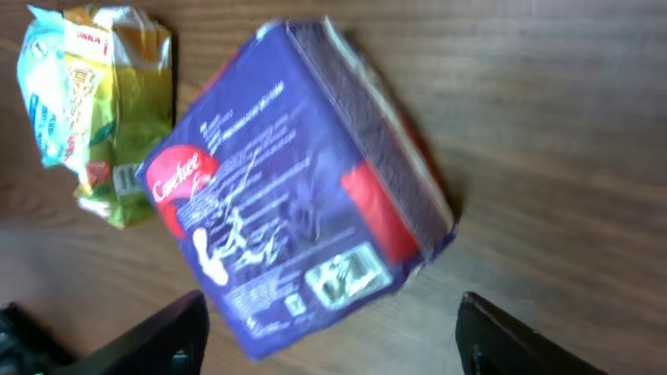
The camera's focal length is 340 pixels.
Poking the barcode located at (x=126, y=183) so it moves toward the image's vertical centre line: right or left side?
Left
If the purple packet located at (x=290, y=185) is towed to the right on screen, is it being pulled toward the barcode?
No
